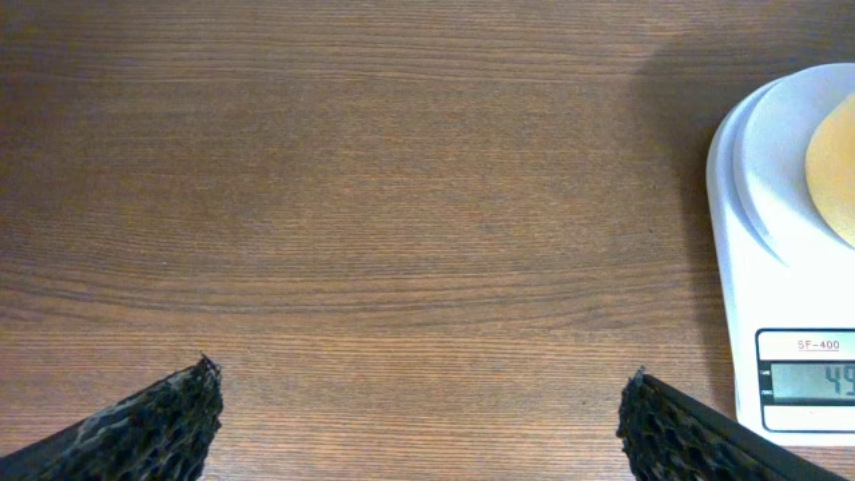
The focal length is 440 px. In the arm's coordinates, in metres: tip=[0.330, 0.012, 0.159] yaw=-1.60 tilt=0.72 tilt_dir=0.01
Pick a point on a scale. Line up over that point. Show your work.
Scale: pixel (784, 258)
Spot straight below the gripper: (436, 372)
Offset right in the image ≈ 0.196 m
Offset up in the image ≈ 0.063 m
Image right, in the arm's axes = (cos(yaw), sin(yaw)) = (cos(-1.60), sin(-1.60)) = (-0.029, -1.000)
Image up, in the arm's axes = (-sin(yaw), cos(yaw)) = (1.000, -0.029)
Move = offset right * image right + offset up * image up = 0.196 * (-0.029, -1.000) + 0.063 * (1.000, -0.029) = (0.057, -0.198) m
New position = tip + move = (0.330, 0.012) + (0.057, -0.198) = (0.387, -0.186) m
Distance to move = sqrt(0.057^2 + (-0.198)^2) = 0.206 m
Already lined up (within 0.02 m)? 0.206 >= 0.02, so no
